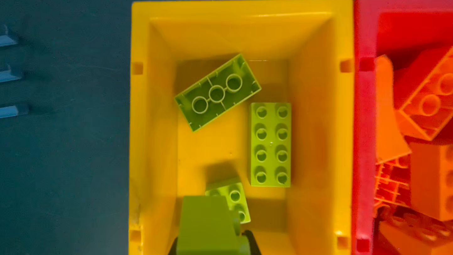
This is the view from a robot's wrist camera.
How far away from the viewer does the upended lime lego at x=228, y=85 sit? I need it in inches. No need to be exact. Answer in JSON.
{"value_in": 7}
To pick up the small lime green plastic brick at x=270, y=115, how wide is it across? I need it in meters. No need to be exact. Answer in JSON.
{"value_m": 0.03}
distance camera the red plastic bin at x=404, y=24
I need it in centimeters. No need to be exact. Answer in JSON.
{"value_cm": 13}
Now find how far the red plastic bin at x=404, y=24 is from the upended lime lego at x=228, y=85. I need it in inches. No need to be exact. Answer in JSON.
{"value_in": 5}
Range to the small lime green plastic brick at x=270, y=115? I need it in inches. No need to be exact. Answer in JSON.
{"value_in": 7}
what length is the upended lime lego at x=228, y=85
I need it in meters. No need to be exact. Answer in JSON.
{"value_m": 0.07}
